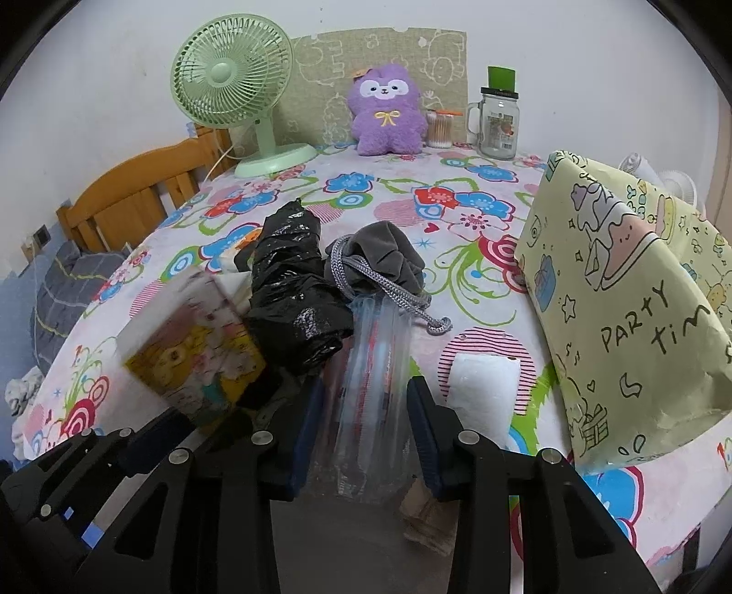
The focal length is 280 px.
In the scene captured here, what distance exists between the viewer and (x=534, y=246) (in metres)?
0.154

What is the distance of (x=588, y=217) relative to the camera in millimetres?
90

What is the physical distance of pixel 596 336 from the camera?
0.087m

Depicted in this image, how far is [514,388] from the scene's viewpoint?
0.114 metres

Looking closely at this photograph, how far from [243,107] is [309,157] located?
6.62 inches

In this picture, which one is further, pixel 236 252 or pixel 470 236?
pixel 470 236

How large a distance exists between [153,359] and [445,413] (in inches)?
4.10

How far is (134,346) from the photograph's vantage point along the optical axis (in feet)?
0.244

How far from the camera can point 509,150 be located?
0.401 metres

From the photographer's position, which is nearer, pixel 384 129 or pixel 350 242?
pixel 350 242

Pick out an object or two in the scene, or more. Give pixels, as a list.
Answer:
- yellow-green wrapped package (641, 311)

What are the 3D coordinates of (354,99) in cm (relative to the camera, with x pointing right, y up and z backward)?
(-1.8, 40.2, -41.8)

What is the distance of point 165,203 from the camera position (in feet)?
2.117

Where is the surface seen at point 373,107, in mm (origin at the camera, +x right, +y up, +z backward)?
(17, 364, -402)

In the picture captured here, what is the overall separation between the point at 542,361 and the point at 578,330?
0.133 feet

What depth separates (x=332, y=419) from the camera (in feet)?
0.368

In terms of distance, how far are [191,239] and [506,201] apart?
38.2cm

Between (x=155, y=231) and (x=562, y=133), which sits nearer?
(x=155, y=231)
